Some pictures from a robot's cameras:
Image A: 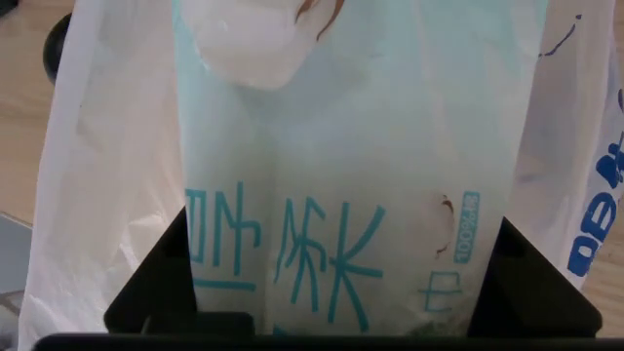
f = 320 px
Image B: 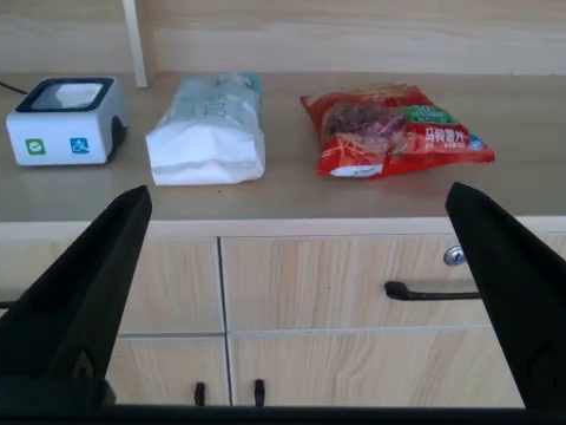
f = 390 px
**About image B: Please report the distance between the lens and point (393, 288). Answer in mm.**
348 millimeters

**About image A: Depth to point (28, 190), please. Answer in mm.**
341 millimeters

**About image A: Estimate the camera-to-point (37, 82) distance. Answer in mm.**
360 millimeters

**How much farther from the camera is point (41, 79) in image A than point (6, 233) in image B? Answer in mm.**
62 millimeters

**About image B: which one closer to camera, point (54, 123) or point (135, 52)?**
Point (54, 123)

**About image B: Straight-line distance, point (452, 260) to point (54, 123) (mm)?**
361 millimeters

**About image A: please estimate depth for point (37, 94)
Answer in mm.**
358 millimeters

